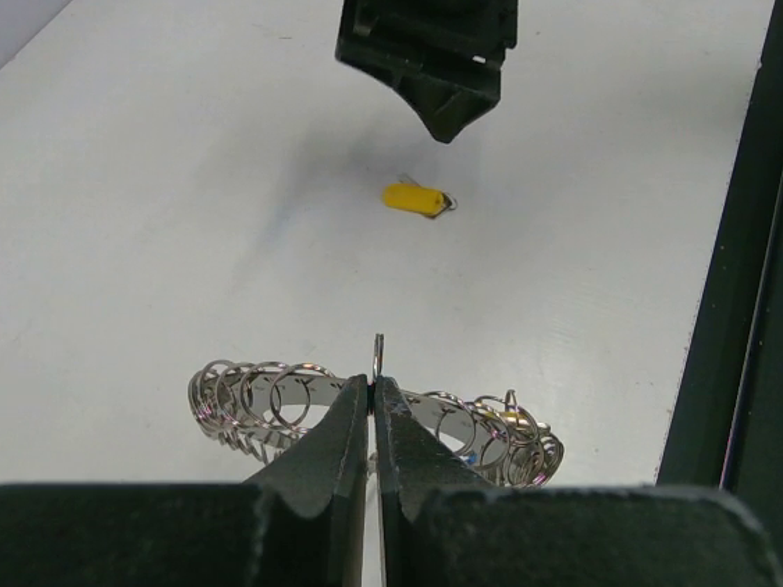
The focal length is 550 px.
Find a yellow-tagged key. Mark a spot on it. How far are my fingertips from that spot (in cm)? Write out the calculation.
Where the fingertips would meet: at (371, 388), depth ≈ 14.9 cm
Yellow-tagged key: at (427, 202), depth ≈ 41.5 cm
Ahead = object depth − fingertip depth = 41.5 − 14.9 = 26.6 cm
Right of the fingertips ≈ 4.0 cm
Down from the fingertips ≈ -11.1 cm
Straight-line distance = √(ahead² + right² + down²) = √(26.6² + 4.0² + (-11.1)²) = 29.1 cm
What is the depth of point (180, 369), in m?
0.381
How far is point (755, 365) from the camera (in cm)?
33.2
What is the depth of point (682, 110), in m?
0.432
